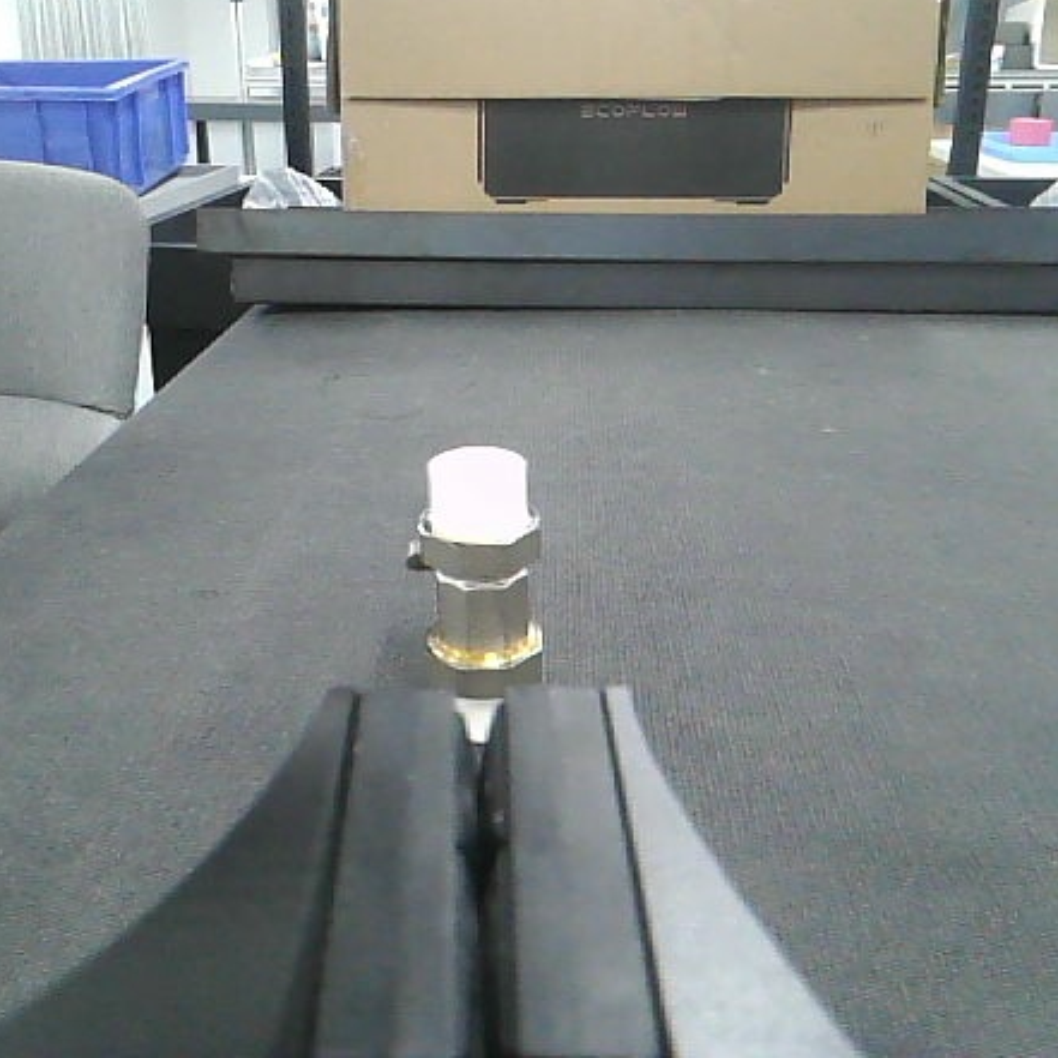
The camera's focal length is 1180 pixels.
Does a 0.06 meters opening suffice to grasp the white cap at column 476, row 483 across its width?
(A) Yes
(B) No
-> (A)
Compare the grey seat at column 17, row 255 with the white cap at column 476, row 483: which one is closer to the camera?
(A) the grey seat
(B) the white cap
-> (B)
